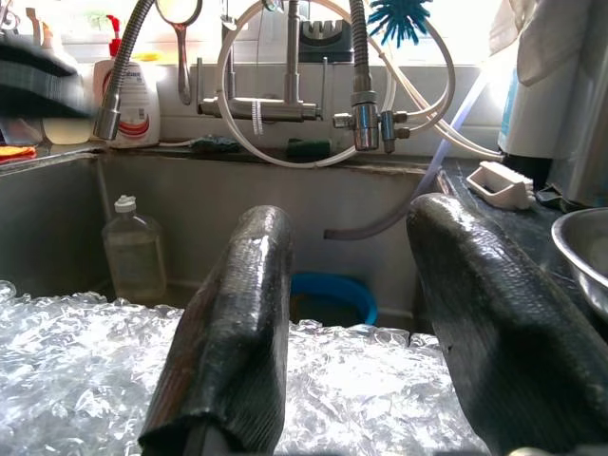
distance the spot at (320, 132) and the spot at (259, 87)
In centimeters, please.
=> 12.0 centimeters
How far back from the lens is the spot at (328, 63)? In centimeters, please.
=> 51.9 centimeters
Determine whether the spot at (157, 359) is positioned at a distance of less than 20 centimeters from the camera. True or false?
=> true
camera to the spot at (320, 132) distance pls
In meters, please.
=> 0.530 meters
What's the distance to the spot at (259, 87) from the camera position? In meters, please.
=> 0.562 meters
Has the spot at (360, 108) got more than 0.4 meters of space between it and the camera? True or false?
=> false
